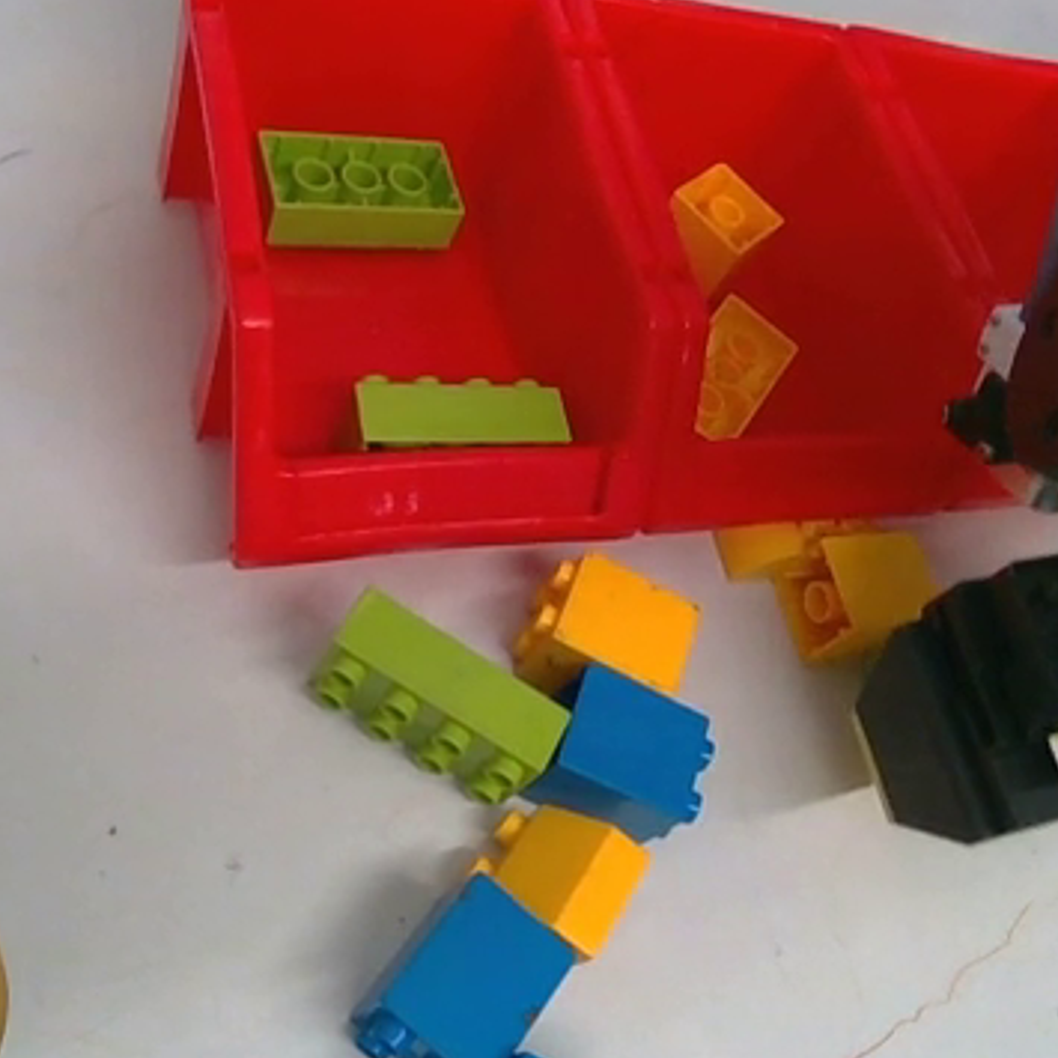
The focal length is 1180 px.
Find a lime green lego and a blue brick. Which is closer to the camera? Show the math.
Lime green lego: at (344, 192), depth ≈ 37.5 cm
Blue brick: at (463, 990), depth ≈ 26.5 cm
Comparison: 26.5 < 37.5
Closer: blue brick
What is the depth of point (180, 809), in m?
0.290
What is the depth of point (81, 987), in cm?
26.4
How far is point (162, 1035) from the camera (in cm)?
26.5
